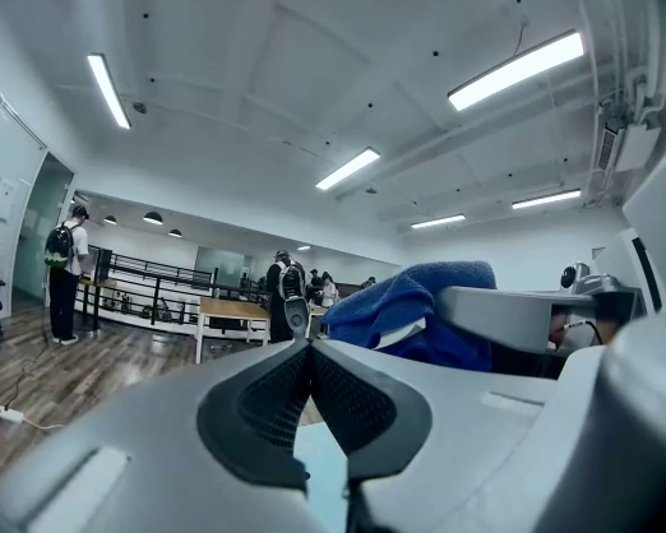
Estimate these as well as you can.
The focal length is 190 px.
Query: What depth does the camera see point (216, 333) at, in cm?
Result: 315.2
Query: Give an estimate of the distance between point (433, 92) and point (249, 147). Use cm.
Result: 311.0
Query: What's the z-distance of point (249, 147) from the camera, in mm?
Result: 2968
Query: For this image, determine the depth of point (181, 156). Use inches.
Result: 101.8
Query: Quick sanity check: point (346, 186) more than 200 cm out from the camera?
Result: yes
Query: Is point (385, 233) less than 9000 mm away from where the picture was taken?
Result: yes
